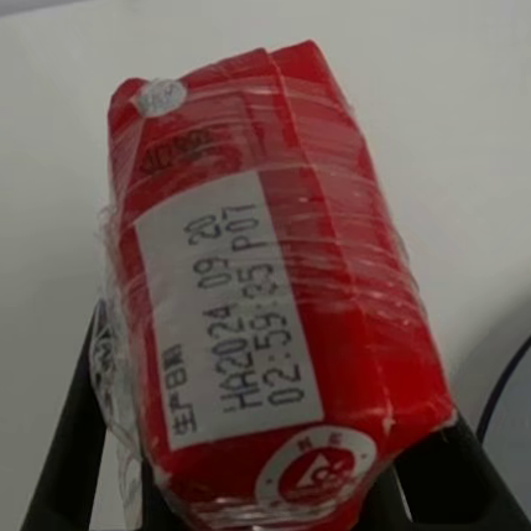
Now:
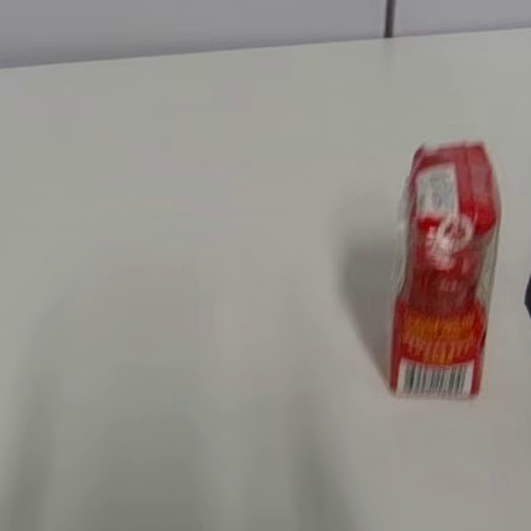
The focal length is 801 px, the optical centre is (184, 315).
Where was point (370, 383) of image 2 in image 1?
out of view
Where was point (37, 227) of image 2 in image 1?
out of view
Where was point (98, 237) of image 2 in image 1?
out of view
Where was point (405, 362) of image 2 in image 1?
out of view
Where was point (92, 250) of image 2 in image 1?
out of view
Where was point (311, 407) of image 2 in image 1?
out of view
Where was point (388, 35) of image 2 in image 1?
out of view
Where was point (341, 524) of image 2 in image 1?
out of view
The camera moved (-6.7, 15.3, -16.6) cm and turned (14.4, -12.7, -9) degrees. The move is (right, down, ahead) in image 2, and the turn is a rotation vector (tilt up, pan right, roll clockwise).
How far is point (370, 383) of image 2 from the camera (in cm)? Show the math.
Same point in image 1: out of view, so can't triangulate
Depth ≈ 32.3 cm
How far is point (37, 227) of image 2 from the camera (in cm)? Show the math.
Same point in image 1: out of view, so can't triangulate
Depth ≈ 42.7 cm
